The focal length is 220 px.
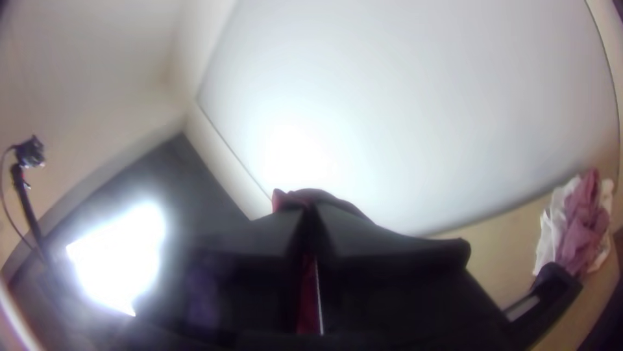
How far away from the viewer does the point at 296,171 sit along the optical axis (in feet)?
3.762

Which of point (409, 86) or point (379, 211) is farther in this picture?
point (379, 211)

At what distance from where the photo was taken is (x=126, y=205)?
1.222 metres

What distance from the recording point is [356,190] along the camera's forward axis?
0.969 m

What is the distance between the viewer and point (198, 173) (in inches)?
67.90

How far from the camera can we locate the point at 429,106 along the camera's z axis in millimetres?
621

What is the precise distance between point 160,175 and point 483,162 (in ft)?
6.635

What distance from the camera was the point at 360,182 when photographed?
0.936m

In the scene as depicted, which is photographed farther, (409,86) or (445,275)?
(409,86)

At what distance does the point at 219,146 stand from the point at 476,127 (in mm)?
1501

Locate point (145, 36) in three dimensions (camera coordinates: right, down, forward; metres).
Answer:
(-0.980, -0.662, 0.913)

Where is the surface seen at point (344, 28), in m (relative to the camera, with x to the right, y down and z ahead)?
(0.106, -0.389, 0.644)

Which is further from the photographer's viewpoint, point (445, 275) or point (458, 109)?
point (458, 109)

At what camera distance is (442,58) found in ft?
1.725

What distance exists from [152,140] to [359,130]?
1.498 metres

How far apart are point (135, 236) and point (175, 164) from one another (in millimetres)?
945

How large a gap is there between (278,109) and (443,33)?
2.444 feet

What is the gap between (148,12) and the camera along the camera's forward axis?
2.579 feet

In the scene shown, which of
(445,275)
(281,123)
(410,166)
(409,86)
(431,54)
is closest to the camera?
(445,275)

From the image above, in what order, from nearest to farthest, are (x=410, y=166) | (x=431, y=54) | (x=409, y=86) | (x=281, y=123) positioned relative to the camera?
(x=431, y=54) → (x=409, y=86) → (x=410, y=166) → (x=281, y=123)

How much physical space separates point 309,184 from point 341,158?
283 millimetres

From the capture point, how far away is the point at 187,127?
5.419 feet

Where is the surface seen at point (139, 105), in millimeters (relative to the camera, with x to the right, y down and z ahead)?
(-1249, -316, 1240)
